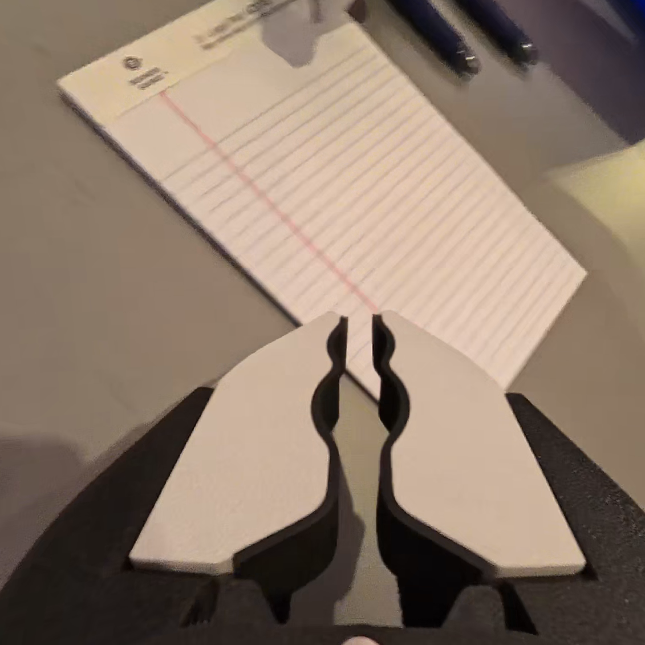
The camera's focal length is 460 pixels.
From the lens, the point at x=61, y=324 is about 16.1 cm away.
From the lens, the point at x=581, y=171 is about 24.6 cm away.
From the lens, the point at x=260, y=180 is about 19.4 cm away.
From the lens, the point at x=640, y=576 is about 5.7 cm away.
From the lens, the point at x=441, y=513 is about 6.8 cm away.
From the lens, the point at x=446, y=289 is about 20.2 cm away.
